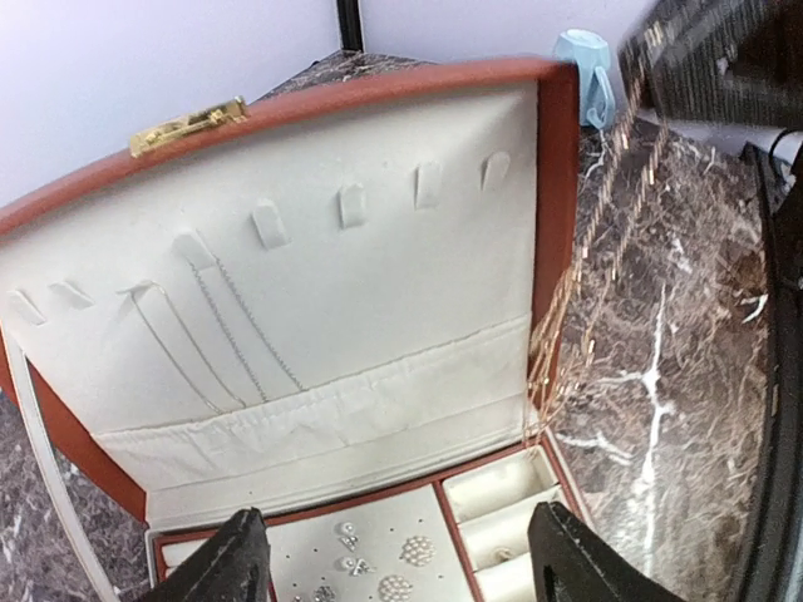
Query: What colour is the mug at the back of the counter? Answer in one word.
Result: Blue
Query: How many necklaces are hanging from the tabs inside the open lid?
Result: Two necklaces
Query: What move in the plane normal to the approach direction makes the tool tip face the reddish-brown hinged box near [558, 188] head-on (centimetres)?
Result: right 5.6 cm, up 6.7 cm
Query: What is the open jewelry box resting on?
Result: The jewelry box is resting on a dark marble-patterned surface with white veins.
Query: Tell me how to nudge the arm so it's aiming right at the mixed jewelry near [417, 549]. Give it in centimetres.
Result: right 0.9 cm, down 8.7 cm
